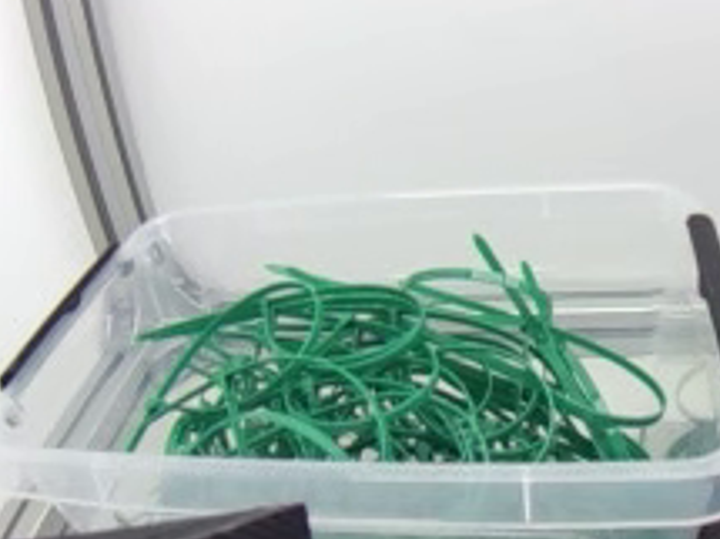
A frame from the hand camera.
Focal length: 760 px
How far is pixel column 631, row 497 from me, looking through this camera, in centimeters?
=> 19.0
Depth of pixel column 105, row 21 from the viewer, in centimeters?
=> 50.6
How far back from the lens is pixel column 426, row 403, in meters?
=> 0.301
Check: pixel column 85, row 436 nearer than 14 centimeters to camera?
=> No.
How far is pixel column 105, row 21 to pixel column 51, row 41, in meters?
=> 0.048
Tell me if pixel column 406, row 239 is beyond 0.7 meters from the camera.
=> No.
